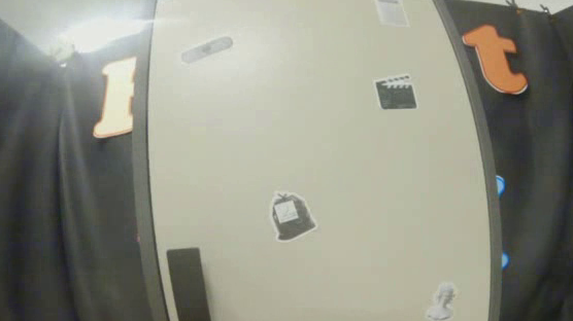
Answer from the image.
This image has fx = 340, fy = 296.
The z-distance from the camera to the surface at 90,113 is 93.0 cm.
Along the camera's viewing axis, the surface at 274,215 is 30.3 cm out.
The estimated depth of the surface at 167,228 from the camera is 29.8 cm.
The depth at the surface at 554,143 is 74.6 cm.
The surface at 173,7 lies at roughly 35.5 cm from the camera.
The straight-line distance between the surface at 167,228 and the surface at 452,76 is 35.6 cm.
